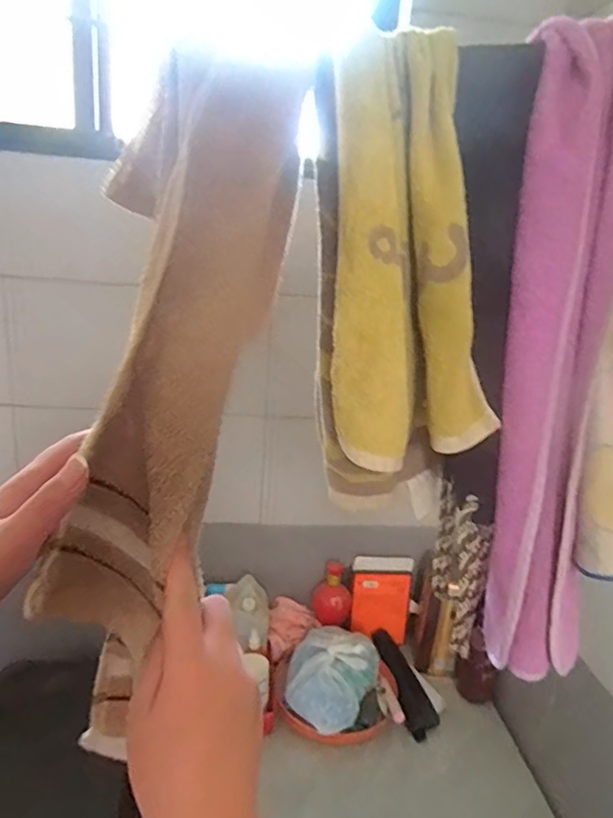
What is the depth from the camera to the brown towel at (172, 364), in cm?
35.3
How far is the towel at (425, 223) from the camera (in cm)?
40.6
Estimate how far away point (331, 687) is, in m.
1.254
